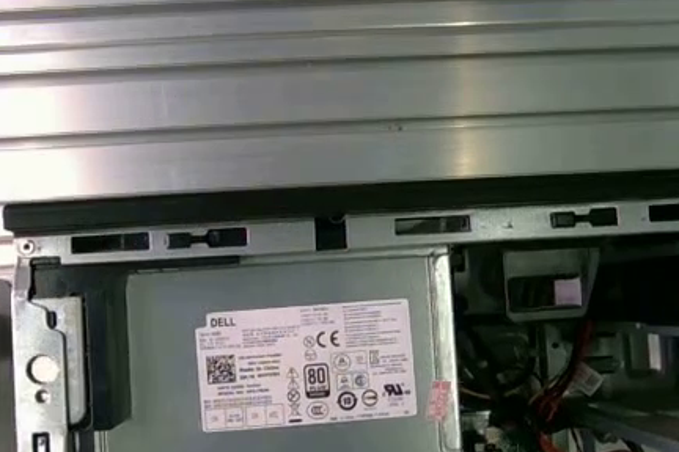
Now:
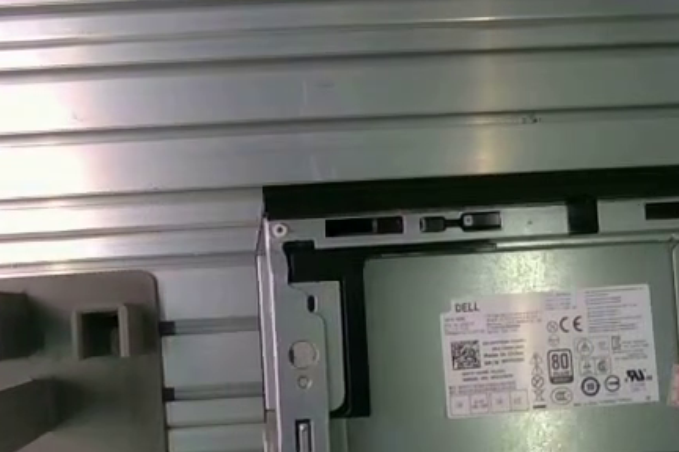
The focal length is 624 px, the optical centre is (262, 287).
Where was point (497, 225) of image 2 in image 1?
[243, 241]
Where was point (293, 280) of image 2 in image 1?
[33, 296]
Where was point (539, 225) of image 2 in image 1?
[288, 241]
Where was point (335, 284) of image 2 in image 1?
[77, 301]
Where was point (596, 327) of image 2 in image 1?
[354, 341]
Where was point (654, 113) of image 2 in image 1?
[515, 122]
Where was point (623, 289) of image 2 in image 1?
[381, 304]
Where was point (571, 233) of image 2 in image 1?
[319, 248]
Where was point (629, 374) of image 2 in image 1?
[387, 388]
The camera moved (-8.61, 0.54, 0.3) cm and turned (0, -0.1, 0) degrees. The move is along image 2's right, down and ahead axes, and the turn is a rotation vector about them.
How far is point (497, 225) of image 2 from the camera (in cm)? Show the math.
In image 1: (243, 241)
Lens distortion: small
With the camera's turn undone = (243, 241) rotated by (0, 0.1, 0) degrees = (244, 241)
Shift in x = 244 - 497 = -253 px
Pixels from centre = 244 - 262 = -18 px
Depth = (focal length · move right - pixels from centre · move ahead) / shift = (624 · (-8.61) - (-18) · 0.3) / (-253) = (-5372.64 - (-5.4)) / (-253) = -5367.24 / (-253) = 21.2 cm
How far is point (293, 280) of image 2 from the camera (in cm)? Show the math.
In image 1: (33, 296)
Lens distortion: small
With the camera's turn undone = (33, 296) rotated by (0, 0.1, 0) degrees = (34, 296)
Shift in x = 34 - 293 = -259 px
Pixels from centre = 34 - 262 = -228 px
Depth = (focal length · move right - pixels from centre · move ahead) / shift = (624 · (-8.61) - (-228) · 0.3) / (-259) = (-5372.64 - (-68.4)) / (-259) = -5304.24 / (-259) = 20.5 cm
